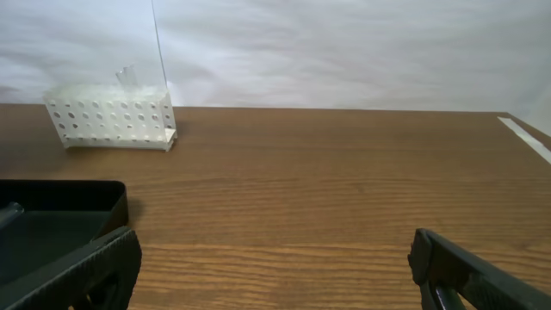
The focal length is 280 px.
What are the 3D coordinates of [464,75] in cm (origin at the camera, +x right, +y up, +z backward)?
(41.4, 18.0, -60.9)

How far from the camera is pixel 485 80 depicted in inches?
24.26

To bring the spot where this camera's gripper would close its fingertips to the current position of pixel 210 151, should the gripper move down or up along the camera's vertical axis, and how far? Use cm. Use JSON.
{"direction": "up", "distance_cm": 4.2}

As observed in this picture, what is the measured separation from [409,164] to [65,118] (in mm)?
560

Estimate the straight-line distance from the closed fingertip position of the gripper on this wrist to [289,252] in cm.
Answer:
22.0

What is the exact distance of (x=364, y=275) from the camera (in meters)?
0.285

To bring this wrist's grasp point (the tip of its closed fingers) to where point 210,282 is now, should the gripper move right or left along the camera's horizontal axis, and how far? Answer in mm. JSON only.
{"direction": "left", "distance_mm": 62}

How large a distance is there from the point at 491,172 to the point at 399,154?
0.459ft

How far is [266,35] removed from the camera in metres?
0.556

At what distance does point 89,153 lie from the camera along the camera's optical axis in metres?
0.463

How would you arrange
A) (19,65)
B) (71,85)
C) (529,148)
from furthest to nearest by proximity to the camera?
(19,65) > (529,148) > (71,85)

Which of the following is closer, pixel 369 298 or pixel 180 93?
pixel 369 298

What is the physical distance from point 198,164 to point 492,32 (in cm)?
62.9

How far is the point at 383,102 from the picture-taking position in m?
0.638

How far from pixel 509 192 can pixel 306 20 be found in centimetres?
44.4

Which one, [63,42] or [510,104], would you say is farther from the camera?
[510,104]

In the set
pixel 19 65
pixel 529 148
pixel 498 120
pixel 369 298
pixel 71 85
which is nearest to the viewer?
pixel 369 298

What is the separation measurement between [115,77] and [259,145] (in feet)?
1.166

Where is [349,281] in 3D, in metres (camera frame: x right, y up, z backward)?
(0.075, -0.123, -0.279)

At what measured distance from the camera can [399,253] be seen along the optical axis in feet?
1.015

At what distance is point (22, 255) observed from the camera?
0.952 feet

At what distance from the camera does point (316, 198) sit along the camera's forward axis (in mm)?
384

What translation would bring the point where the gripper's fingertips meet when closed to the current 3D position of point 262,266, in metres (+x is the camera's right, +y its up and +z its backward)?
(-0.013, -0.082, -0.191)

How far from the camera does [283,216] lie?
352 mm

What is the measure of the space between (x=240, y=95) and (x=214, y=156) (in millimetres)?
206

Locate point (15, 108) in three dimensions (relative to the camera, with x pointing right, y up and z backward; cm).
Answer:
(-55.2, 10.5, -59.9)
